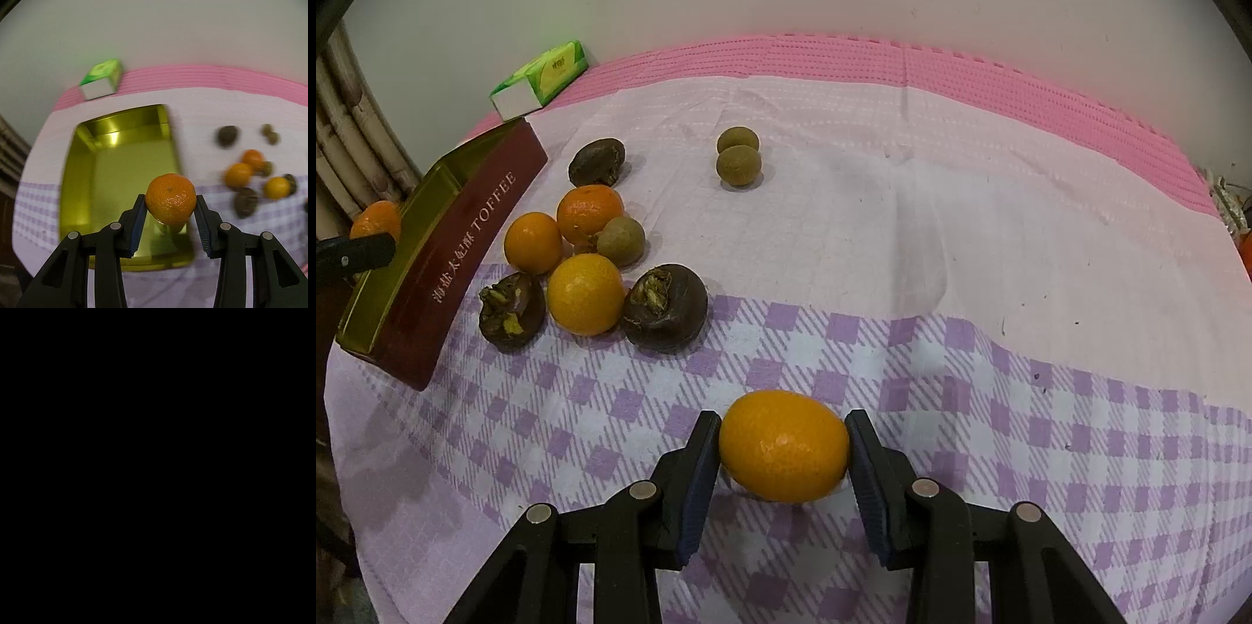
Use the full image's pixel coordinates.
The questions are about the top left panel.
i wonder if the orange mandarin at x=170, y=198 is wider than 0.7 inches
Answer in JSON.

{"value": true}

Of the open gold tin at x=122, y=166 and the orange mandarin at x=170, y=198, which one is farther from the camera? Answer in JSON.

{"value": "open gold tin"}

